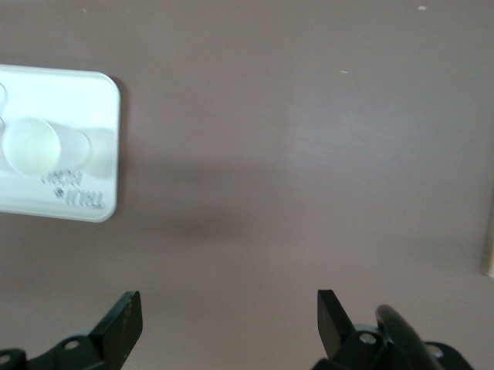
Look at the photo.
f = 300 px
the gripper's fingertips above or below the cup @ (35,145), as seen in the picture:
Below
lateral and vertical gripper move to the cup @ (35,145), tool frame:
Left 26.7cm / up 8.7cm
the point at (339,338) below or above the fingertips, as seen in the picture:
Below
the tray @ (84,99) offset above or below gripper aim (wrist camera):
Up 15.5cm
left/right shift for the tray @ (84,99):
Left 23.1cm
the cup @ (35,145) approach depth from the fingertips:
23.9cm
